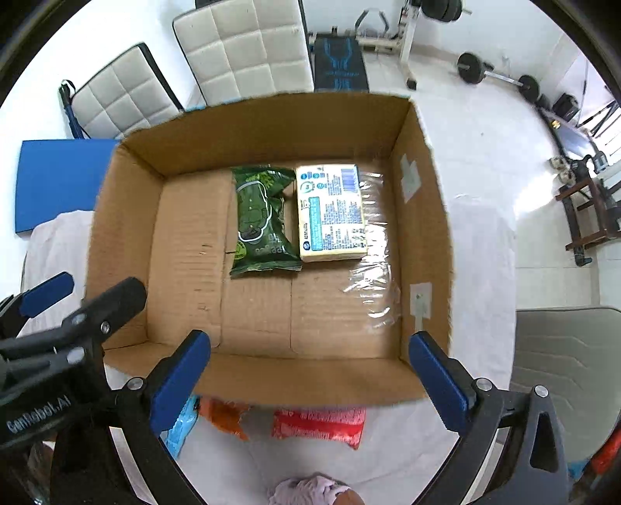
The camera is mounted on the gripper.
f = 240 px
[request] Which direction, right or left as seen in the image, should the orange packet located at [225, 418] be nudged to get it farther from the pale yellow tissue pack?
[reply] left
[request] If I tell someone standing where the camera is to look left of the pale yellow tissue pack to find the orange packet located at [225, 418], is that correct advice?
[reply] yes
